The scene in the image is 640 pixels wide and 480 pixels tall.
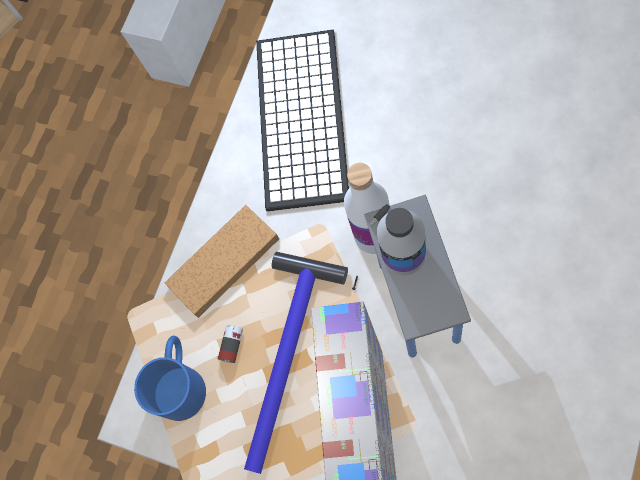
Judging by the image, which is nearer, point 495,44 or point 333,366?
point 333,366

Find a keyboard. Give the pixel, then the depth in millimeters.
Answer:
(301, 121), 1228 millimeters

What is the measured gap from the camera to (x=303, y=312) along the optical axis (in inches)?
44.21

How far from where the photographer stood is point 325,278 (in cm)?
113.4

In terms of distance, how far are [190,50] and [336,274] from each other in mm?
1329

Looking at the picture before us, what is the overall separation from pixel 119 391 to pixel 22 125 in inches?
57.37

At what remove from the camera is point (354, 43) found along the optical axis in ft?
4.183

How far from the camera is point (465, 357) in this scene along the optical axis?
1089mm

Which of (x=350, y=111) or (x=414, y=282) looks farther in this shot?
(x=350, y=111)

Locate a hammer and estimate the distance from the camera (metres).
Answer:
[288,345], 1.105 metres

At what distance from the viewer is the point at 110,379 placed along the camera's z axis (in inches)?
80.84

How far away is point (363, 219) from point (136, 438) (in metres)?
0.459

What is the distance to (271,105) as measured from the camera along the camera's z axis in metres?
1.241

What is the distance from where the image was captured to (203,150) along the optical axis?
2230 mm

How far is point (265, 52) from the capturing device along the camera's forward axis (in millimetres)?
1278

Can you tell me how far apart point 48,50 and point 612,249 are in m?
1.916

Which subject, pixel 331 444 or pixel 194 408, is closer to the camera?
pixel 331 444

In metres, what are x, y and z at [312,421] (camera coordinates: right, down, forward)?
(-0.011, 0.255, 1.091)

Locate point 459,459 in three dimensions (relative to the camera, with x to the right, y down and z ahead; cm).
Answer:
(18.8, 29.6, 104.8)
